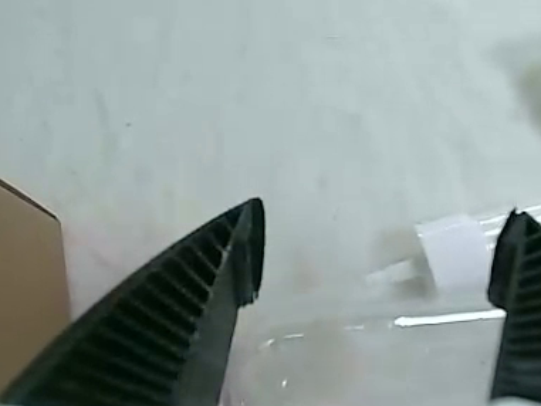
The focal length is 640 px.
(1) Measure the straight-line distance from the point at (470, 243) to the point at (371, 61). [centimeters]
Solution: 8
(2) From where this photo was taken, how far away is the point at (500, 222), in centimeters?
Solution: 20
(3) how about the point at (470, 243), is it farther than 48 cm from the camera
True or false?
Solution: false
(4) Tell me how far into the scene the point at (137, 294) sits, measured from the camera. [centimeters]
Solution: 11
